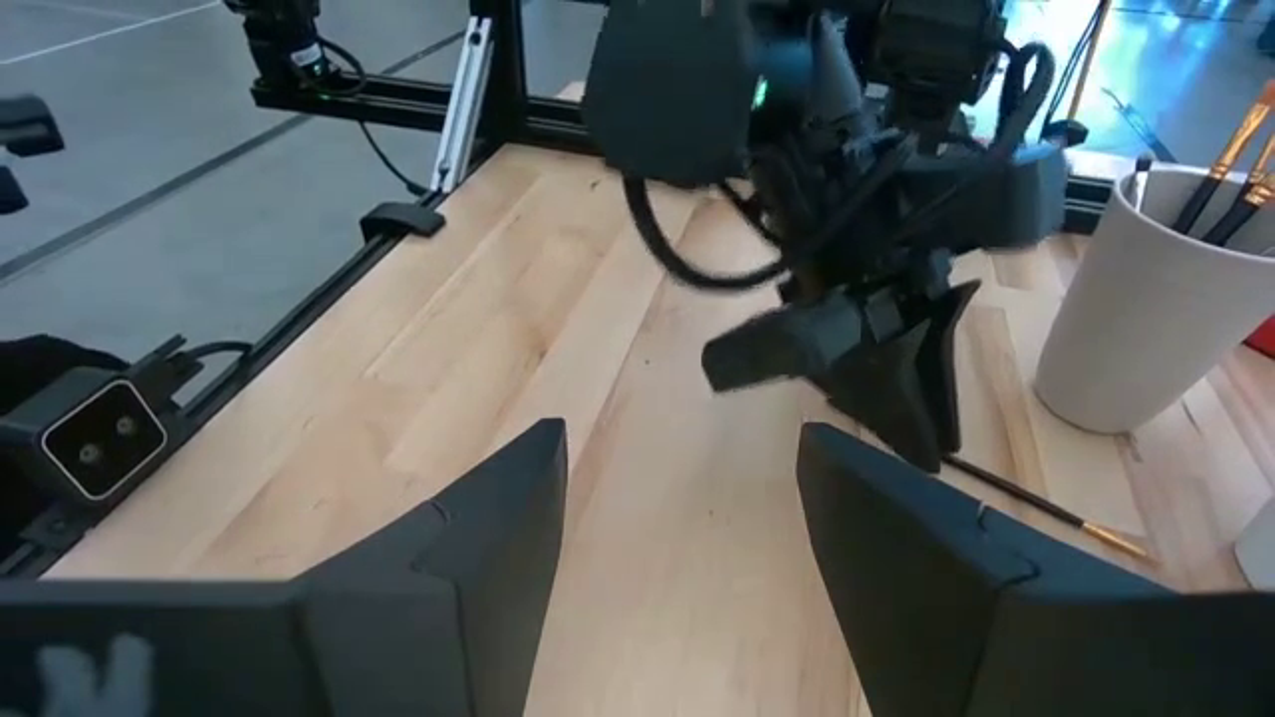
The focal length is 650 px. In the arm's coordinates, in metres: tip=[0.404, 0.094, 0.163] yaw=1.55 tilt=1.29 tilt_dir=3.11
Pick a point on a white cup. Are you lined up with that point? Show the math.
White cup: pixel (1152, 299)
Where the gripper would land if lowered vertically: below the image
Error right in the image ≈ 0.230 m
Error up in the image ≈ 0.178 m
Image right, in the arm's axes = (cos(yaw), sin(yaw)) = (cos(1.55), sin(1.55)) = (0.021, 1.000)
Image up, in the arm's axes = (-sin(yaw), cos(yaw)) = (-1.000, 0.021)
Move = error right × image right + error up × image up = 0.230 × (0.021, 1.000) + 0.178 × (-1.000, 0.021) = (-0.173, 0.234) m
Goal = tip + move = (0.404, 0.094) + (-0.173, 0.234) = (0.231, 0.328) m
Length of the move = √((-0.173)² + 0.234²) = 0.291 m
Lined up (within 0.02 m)? 0.291 ≥ 0.02, so no
